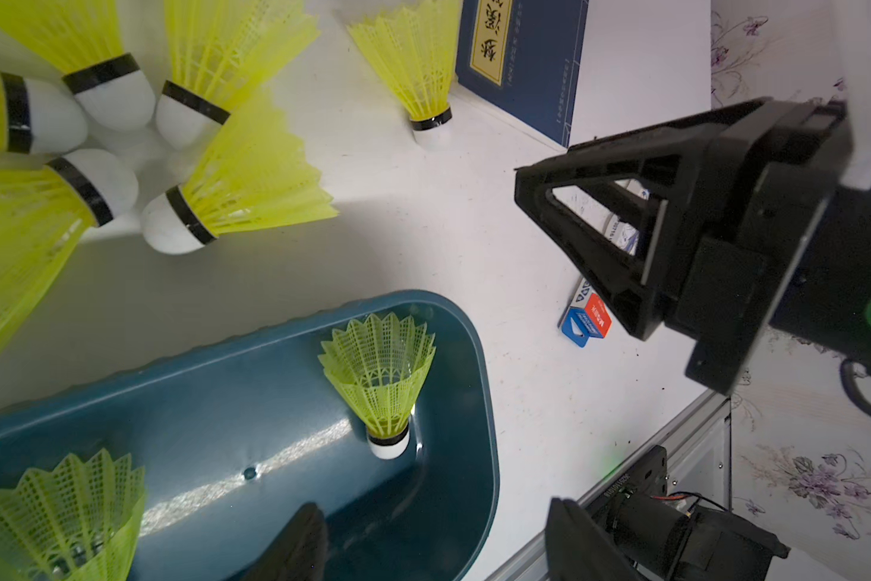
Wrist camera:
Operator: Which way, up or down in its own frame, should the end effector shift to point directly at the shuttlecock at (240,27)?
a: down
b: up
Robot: b: up
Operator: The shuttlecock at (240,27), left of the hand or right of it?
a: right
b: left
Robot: b: left
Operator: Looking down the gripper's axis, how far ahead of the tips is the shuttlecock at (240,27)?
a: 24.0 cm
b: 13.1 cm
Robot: b: 13.1 cm
